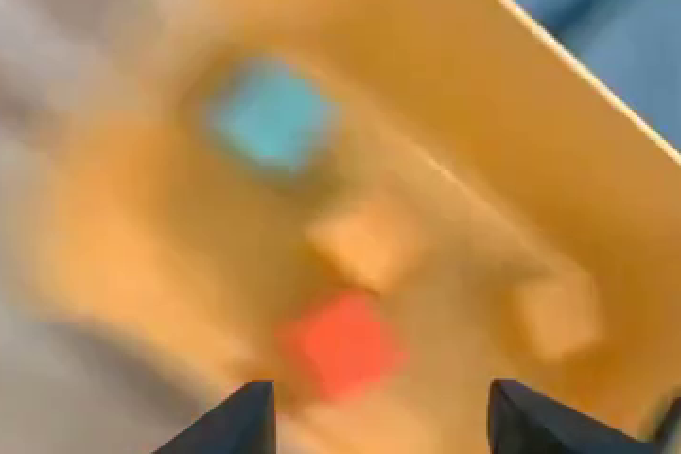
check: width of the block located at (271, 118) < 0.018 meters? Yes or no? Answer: No
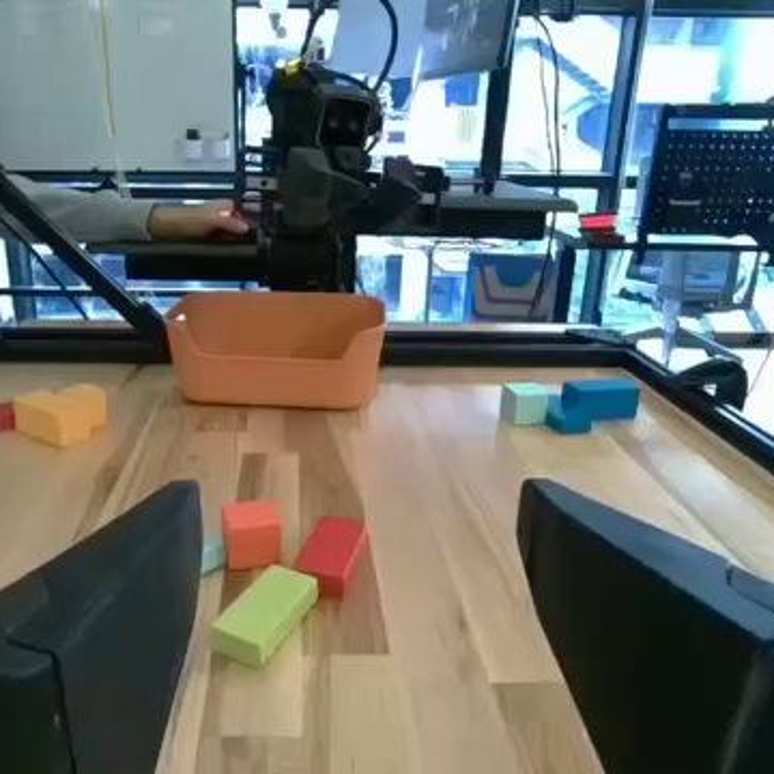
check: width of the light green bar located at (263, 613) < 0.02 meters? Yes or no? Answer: No
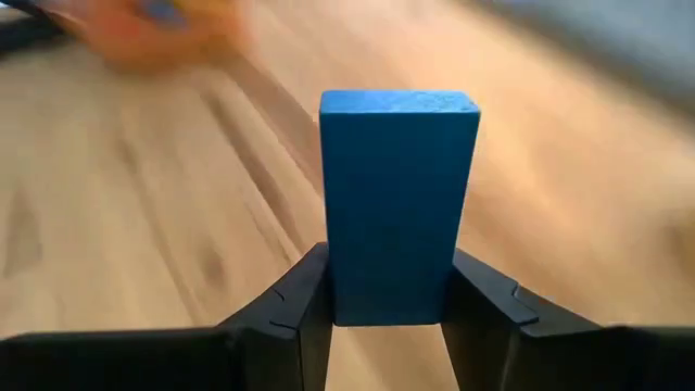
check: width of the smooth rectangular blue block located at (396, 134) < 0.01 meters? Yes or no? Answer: No
